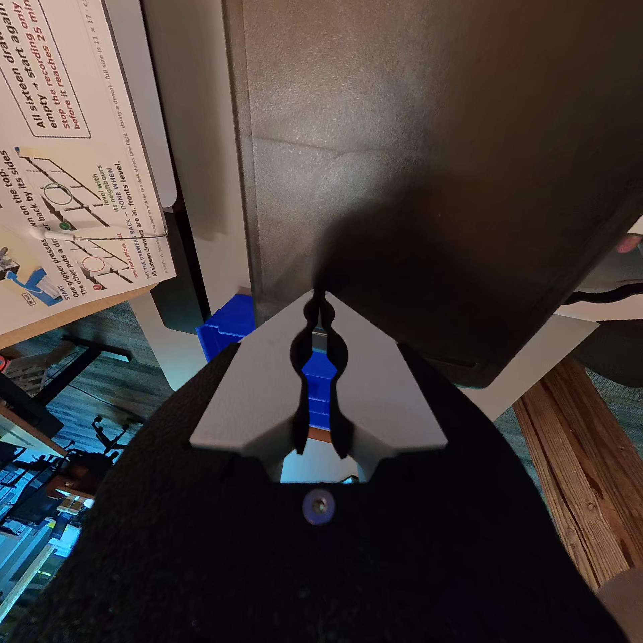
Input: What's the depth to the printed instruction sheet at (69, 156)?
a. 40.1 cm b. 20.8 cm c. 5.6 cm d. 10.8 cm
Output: b.
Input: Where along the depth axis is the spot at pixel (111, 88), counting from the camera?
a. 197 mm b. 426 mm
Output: a.
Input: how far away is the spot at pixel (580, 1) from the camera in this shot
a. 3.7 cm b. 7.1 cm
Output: b.
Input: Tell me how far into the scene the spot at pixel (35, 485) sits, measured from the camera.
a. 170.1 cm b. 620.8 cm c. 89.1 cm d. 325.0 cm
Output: d.
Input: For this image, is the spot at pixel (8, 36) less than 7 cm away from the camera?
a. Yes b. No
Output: b.
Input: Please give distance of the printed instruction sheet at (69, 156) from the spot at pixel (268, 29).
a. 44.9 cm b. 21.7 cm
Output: b.
